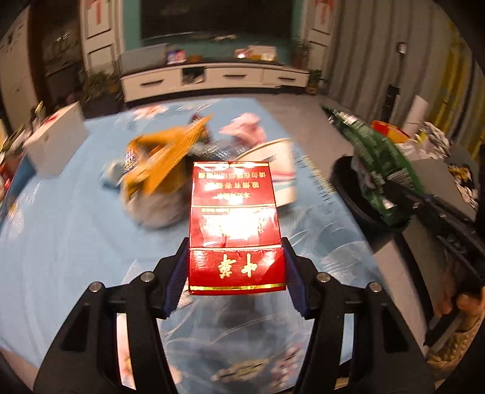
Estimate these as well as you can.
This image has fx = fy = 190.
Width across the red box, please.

5.6 cm.

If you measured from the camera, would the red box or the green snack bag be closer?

The red box.

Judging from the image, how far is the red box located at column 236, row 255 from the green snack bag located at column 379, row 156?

14.9 cm.

